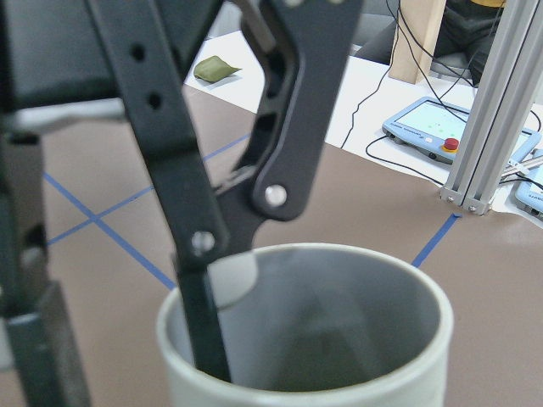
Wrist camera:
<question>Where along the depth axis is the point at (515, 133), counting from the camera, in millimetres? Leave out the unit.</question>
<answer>486</answer>
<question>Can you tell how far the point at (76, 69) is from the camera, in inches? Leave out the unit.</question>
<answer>3.1</answer>
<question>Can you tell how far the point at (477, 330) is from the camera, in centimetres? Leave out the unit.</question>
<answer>42.9</answer>
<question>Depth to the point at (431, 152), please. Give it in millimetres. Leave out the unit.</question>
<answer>857</answer>
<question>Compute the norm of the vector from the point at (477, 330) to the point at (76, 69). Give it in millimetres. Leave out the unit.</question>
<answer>470</answer>
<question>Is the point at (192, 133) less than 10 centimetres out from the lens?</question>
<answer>Yes.</answer>
